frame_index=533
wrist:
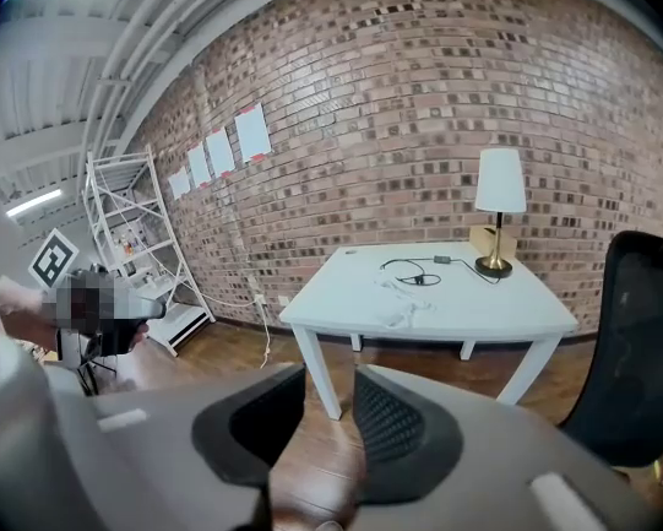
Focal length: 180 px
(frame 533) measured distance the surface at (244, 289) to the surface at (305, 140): 1223 mm.
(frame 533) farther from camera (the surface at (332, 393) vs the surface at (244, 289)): The surface at (244, 289).
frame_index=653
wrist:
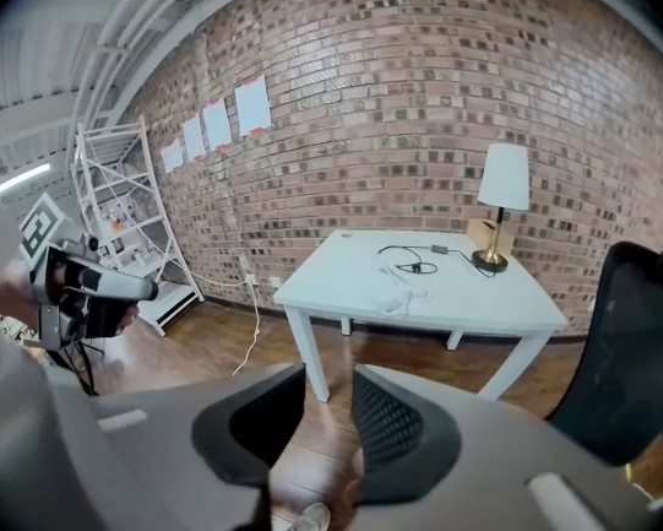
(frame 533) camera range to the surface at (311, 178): 917 mm.
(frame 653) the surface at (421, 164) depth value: 719 mm.
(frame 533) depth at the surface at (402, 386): 74 mm.
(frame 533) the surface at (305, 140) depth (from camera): 840 mm.
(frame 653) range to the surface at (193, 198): 1236 mm.
